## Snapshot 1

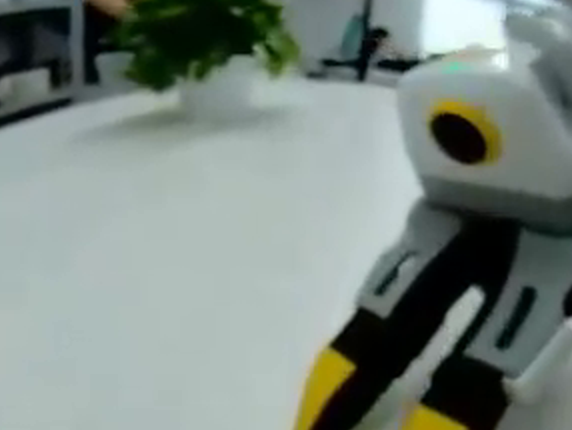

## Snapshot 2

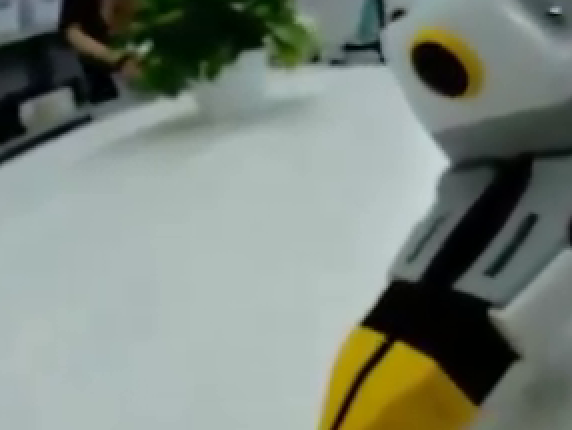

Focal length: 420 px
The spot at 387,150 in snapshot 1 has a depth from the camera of 0.643 m.
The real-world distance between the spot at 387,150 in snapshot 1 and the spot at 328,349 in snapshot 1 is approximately 0.519 m.
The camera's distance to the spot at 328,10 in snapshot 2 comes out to 4.546 m.
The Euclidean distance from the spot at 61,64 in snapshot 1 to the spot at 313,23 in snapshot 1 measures 3.092 m.
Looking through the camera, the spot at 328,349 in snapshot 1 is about 0.167 m away.
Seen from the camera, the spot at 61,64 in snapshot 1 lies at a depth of 2.390 m.
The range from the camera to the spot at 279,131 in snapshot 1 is 0.713 m.
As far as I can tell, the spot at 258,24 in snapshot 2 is 0.681 m from the camera.
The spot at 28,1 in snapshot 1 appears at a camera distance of 1.636 m.
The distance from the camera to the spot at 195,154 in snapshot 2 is 0.573 m.
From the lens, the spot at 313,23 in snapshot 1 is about 4.651 m away.
